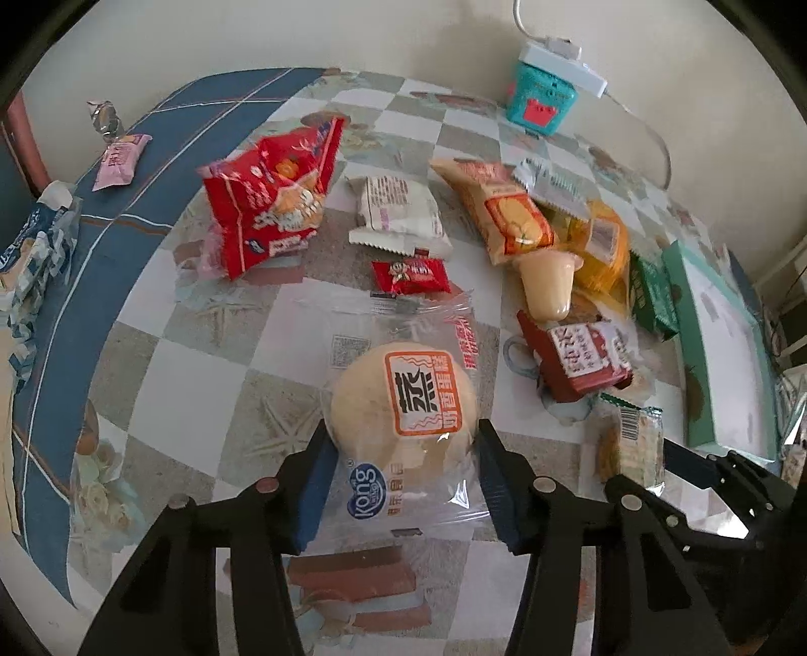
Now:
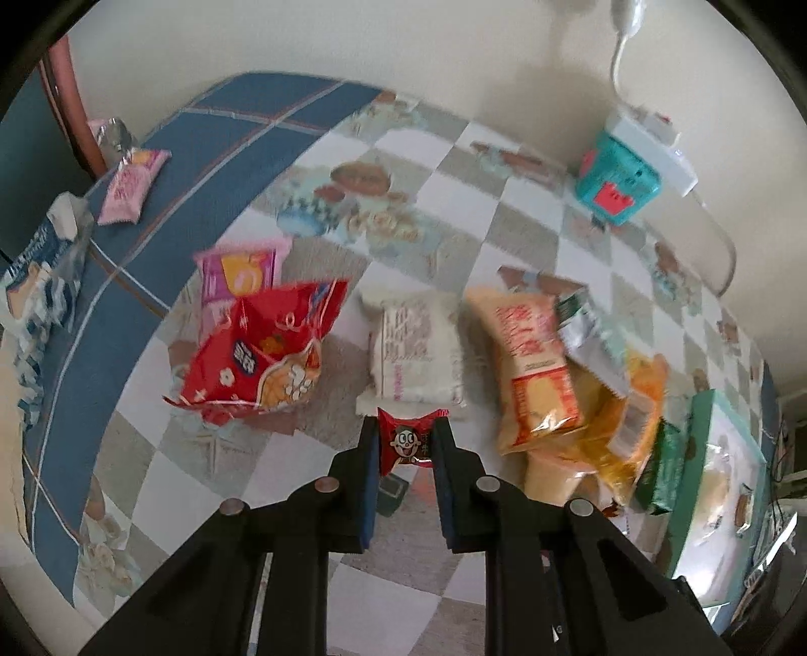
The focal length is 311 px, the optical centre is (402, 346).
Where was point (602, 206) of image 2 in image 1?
[532, 121]
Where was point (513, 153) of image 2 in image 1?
[447, 95]
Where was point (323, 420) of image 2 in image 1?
[329, 267]
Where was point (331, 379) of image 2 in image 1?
[330, 236]
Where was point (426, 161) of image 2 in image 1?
[376, 105]
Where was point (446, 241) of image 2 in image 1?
[405, 147]
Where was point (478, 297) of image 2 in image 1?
[440, 162]
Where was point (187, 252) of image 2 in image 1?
[184, 187]
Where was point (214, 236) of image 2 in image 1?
hidden
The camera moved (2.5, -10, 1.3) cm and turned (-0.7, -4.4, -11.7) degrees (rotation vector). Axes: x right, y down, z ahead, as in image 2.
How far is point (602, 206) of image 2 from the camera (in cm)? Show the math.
In image 1: (532, 121)
Lens distortion: too large to triangulate
Depth ≈ 27.1 cm
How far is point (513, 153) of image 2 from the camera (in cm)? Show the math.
In image 1: (447, 95)
Lens distortion: too large to triangulate
Depth ≈ 29.1 cm
